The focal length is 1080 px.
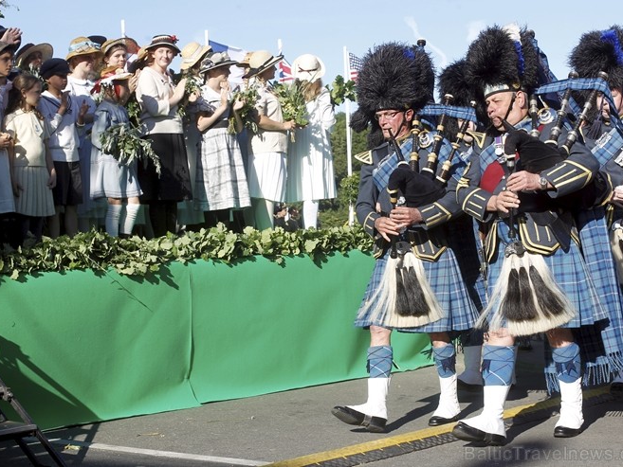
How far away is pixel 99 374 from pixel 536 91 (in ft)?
9.44

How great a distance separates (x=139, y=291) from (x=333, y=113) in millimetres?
4247

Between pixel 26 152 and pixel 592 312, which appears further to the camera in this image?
pixel 26 152

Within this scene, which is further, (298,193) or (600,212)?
(298,193)

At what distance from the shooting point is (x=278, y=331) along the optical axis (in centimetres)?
702

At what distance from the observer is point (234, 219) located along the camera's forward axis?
31.8ft

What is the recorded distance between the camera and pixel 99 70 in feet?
29.5

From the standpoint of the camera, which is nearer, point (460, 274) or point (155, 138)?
point (460, 274)

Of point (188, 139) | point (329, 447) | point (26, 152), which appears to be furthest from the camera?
point (188, 139)

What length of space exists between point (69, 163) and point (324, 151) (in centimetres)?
271

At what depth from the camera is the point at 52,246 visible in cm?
595

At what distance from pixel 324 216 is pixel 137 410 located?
28.0 ft

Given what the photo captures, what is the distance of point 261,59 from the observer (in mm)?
9663

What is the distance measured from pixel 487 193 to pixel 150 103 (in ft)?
12.2

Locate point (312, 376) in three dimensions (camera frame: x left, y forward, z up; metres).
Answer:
(-0.01, 7.23, -0.95)

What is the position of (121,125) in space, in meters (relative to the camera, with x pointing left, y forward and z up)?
(1.41, 8.08, 0.80)

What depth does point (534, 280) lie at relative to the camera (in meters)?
5.24

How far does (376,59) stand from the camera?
616cm

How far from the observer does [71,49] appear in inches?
351

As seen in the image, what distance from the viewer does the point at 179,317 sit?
21.2 ft

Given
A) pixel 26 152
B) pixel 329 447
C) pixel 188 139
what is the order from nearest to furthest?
pixel 329 447, pixel 26 152, pixel 188 139

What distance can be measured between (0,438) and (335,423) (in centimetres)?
201

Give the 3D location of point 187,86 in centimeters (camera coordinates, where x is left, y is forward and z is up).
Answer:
(101, 879, 119)
